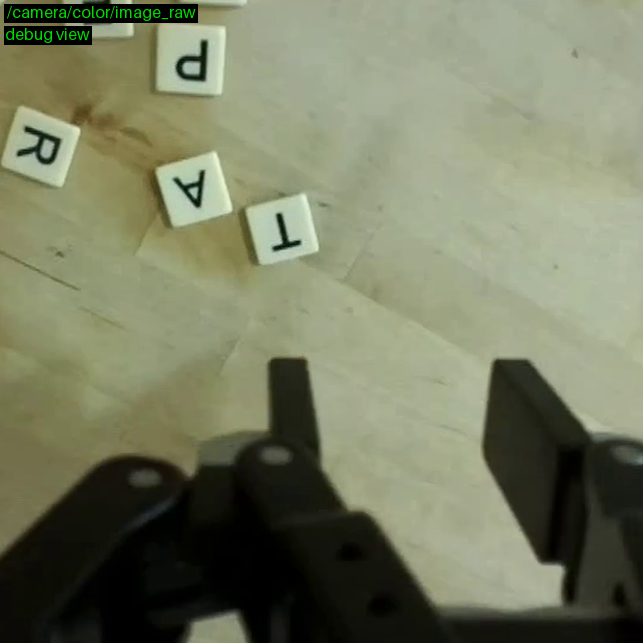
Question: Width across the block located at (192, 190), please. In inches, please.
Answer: 0.8

